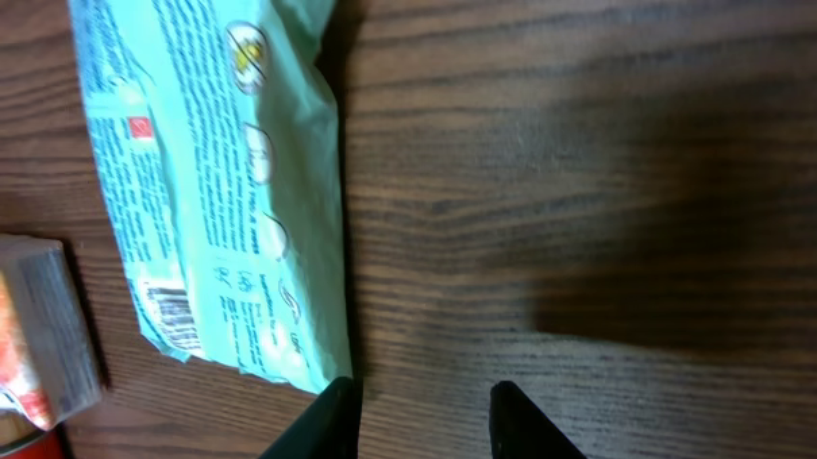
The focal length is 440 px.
Operator: If the barcode at (169, 299) is the target, is a rightward correction in the camera view the wrong move?
Robot: yes
Operator: Would a gripper entering from the right border of the photo reach the pale green packet at (211, 105) sooner than one entering from the left border?
Robot: no
Operator: Is the barcode at (169, 299) closer to the right or left edge of the photo?
Robot: left
Operator: If you swept your eyes up from the bottom edge of the picture, which of the pale green packet at (211, 105) or the barcode at (169, 299) would you come to first?
Robot: the barcode
